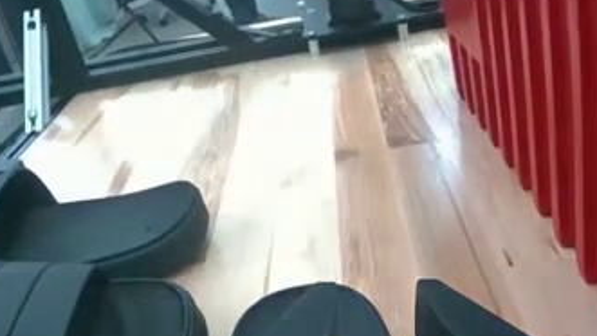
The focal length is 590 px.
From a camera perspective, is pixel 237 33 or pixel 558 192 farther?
pixel 237 33

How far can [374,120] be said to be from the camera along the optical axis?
516 mm

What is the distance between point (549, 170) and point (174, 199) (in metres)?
0.23

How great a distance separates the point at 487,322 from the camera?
8.3cm

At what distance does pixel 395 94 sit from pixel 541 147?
25.7 centimetres

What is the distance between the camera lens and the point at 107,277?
1.138 feet

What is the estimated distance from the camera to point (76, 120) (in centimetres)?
66.7

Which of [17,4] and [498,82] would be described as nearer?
[498,82]

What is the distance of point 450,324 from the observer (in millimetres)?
83

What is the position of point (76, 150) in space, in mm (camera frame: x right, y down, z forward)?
(-217, -16, 584)

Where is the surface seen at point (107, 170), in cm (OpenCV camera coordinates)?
(-17.0, 0.3, 53.1)

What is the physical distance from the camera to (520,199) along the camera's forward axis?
0.37 meters

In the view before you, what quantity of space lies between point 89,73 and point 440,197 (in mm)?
536

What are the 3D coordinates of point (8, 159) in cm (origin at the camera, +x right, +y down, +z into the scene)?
(-28.4, -0.7, 58.5)

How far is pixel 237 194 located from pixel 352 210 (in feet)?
0.32

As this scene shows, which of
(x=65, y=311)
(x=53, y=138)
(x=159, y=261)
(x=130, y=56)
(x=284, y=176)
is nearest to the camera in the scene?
(x=65, y=311)

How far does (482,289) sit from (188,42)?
0.58m

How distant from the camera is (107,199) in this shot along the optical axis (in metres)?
0.42

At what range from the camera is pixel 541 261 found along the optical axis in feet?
1.03

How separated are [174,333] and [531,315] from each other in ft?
0.57

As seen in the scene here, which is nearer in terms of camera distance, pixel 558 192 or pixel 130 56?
pixel 558 192

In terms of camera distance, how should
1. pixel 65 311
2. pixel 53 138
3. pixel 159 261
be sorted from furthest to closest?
pixel 53 138 → pixel 159 261 → pixel 65 311

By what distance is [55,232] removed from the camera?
38.8 cm
